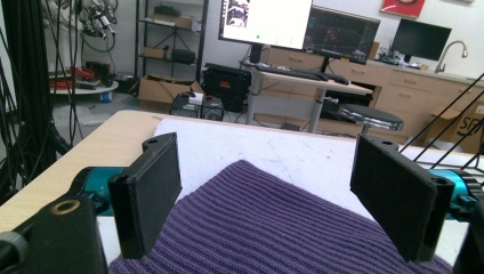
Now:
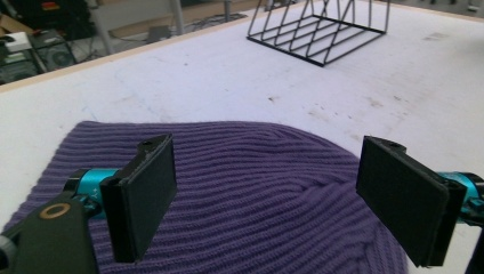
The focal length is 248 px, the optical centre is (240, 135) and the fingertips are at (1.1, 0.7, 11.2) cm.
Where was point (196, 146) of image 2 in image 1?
[334, 224]
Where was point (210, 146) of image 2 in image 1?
[348, 230]
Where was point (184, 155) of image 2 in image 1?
[320, 225]
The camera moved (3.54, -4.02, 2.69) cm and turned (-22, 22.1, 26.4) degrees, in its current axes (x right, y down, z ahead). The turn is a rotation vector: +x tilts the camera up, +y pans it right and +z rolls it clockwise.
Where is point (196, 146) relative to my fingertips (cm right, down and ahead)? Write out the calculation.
Same point in image 1: (334, 224)
Lens distortion: small
Corrected for the turn = (334, 224) rotated by (22, -22.1, -26.4) degrees = (240, 100)
Parallax in y = 100 − 146 = -46 px
Pixels from centre = 100 − 135 = -35 px
Depth = (focal length × move down − pixels from centre × move ahead) ÷ parallax = (248 × (-4.02) − (-35) × 2.69) ÷ (-46) = (-996.96 − (-94.15)) ÷ (-46) = -902.81 ÷ (-46) = 19.6 cm
Right of the camera = (x − centre x) × depth ÷ focal length = (196 − 240) × 19.6 ÷ 248 = -3.5 cm
Down from the camera = (y − centre y) × depth ÷ focal length = (146 − 135) × 19.6 ÷ 248 = 0.9 cm
Offset = (right, down, depth) − fingertips = (-3.5, 0.9, 19.6) − (1.1, 0.7, 11.2) = (-4.6, 0.2, 8.4) cm
Is that point where the fingertips would close? no
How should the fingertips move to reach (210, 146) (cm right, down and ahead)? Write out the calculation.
Same point in image 1: (348, 230)
Lens distortion: small
Corrected for the turn = (348, 230) rotated by (22, -22.1, -26.4) degrees = (252, 99)
Parallax in y = 99 − 146 = -47 px
Pixels from centre = 99 − 135 = -36 px
Depth = (focal length × move down − pixels from centre × move ahead) ÷ parallax = (248 × (-4.02) − (-36) × 2.69) ÷ (-47) = (-996.96 − (-96.84)) ÷ (-47) = -900.12 ÷ (-47) = 19.2 cm
Right of the camera = (x − centre x) × depth ÷ focal length = (210 − 240) × 19.2 ÷ 248 = -2.3 cm
Down from the camera = (y − centre y) × depth ÷ focal length = (146 − 135) × 19.2 ÷ 248 = 0.9 cm
Offset = (right, down, depth) − fingertips = (-2.3, 0.9, 19.2) − (1.1, 0.7, 11.2) = (-3.4, 0.2, 8.0) cm
Is that point where the fingertips would close? no
